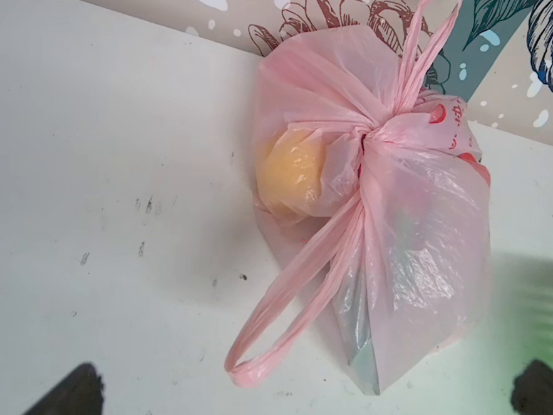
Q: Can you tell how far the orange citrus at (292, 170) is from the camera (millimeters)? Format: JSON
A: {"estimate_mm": 355}
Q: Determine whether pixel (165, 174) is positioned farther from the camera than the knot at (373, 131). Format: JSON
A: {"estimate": true}
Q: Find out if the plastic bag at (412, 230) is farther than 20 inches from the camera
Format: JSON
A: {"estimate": false}
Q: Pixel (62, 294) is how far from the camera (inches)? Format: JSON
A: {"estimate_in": 12.9}
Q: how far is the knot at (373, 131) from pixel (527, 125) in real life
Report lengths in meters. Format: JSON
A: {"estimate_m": 0.367}
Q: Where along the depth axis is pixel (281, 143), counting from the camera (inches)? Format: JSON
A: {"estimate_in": 14.1}
